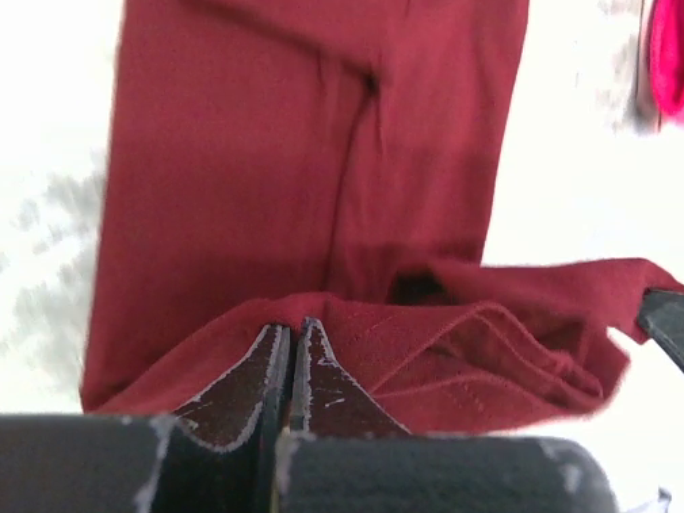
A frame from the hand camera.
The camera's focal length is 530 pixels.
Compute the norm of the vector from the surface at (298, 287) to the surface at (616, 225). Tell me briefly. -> About 323 mm.
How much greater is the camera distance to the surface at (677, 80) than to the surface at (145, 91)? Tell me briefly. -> Looks like 187 mm.
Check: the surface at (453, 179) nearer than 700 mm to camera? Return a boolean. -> true
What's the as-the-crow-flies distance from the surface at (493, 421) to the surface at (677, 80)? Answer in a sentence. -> The distance is about 342 mm.
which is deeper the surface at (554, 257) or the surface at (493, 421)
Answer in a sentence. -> That's the surface at (554, 257).
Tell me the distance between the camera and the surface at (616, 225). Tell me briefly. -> Looks like 465 mm.
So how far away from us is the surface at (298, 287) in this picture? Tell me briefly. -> Somewhere near 277 mm.
